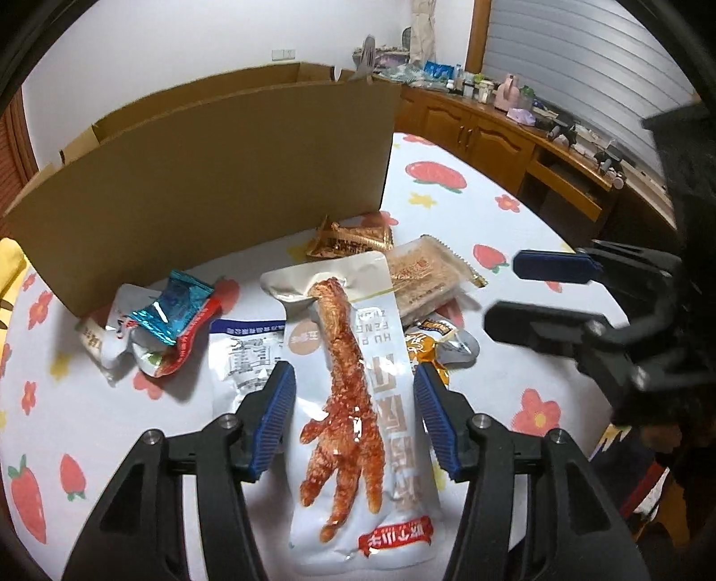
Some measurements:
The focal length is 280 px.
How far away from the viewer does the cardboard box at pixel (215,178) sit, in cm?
15.2 cm
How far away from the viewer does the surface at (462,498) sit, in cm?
10.5 cm
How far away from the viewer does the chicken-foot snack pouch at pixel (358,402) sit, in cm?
10.4 cm
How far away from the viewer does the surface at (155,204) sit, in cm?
13.9 cm
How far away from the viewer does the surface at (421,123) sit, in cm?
136.8 cm
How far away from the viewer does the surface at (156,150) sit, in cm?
11.3 cm
